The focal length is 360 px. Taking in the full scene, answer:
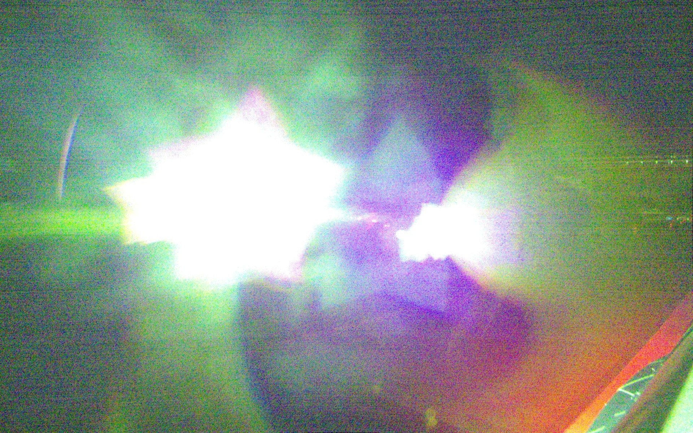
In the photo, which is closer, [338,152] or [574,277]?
[574,277]

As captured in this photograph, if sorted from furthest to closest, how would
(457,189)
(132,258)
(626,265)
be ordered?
(457,189)
(626,265)
(132,258)

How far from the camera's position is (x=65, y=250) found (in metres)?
8.30

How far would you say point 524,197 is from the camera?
35019 mm

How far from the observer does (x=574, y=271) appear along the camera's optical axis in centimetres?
970

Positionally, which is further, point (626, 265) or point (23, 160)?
point (23, 160)

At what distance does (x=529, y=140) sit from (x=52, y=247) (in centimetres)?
4325

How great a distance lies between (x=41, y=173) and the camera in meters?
27.6

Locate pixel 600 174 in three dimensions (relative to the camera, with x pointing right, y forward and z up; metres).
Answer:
(31.48, 43.62, 4.41)

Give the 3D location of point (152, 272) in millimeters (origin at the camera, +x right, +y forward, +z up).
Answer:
(-4218, 7989, -1293)

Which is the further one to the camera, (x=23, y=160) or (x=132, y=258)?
(x=23, y=160)

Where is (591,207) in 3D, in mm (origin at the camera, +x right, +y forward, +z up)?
(24345, 35028, 460)

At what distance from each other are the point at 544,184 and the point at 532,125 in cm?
647

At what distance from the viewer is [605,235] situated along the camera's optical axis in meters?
26.2

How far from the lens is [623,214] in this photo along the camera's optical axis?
36693mm

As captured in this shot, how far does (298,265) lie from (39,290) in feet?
17.3

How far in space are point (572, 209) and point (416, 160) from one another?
1675 centimetres

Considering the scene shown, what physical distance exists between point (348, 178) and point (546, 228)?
74.4 feet

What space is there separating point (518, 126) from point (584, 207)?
36.1 feet

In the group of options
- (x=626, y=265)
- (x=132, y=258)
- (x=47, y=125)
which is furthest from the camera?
(x=47, y=125)

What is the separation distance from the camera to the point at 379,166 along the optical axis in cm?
4184

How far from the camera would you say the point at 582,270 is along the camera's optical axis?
9.94 meters

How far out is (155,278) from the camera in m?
7.41
